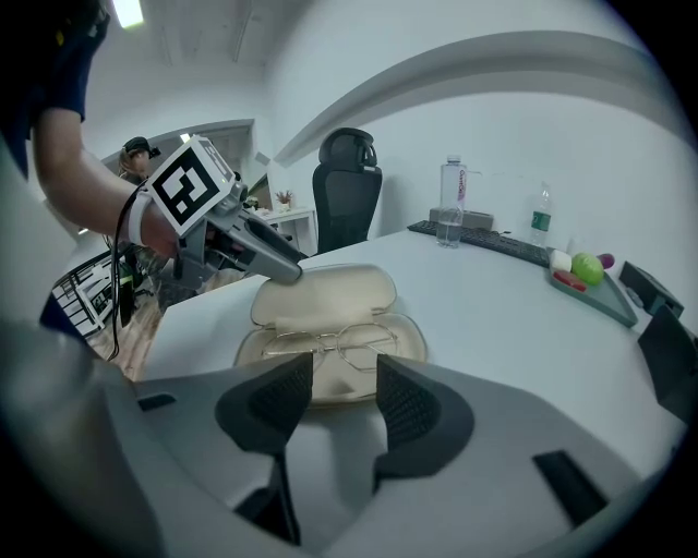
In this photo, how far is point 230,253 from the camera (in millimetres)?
156

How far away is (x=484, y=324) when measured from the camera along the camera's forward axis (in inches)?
6.37

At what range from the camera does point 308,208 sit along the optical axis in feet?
5.720

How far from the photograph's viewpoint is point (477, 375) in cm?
11.2

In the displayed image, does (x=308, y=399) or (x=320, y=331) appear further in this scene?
(x=320, y=331)

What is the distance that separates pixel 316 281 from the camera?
0.665 feet

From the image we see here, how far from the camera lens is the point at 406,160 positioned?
714 mm

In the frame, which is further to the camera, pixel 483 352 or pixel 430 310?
pixel 430 310

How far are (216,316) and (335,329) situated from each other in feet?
0.627

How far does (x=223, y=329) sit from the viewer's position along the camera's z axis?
187 millimetres

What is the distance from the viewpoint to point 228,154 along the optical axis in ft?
10.656

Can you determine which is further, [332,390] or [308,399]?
[332,390]

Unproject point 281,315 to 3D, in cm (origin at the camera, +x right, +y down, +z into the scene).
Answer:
(-7.3, 4.7, 17.7)

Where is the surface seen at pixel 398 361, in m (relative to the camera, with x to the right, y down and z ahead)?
(0.034, 0.056, 0.095)

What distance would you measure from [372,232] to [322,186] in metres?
0.615

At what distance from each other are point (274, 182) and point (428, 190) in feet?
6.684

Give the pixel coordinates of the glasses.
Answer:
(337, 342)

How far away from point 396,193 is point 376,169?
0.604 ft
